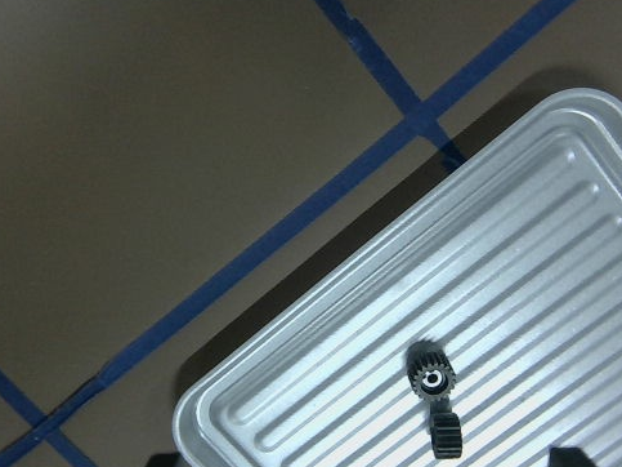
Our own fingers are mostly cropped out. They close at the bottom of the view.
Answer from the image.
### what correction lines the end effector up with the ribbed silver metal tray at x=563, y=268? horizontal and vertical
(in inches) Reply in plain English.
Needs 4.1 inches right and 1.3 inches up to point at the ribbed silver metal tray.

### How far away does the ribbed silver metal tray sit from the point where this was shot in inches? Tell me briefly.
Its depth is about 11.2 inches.

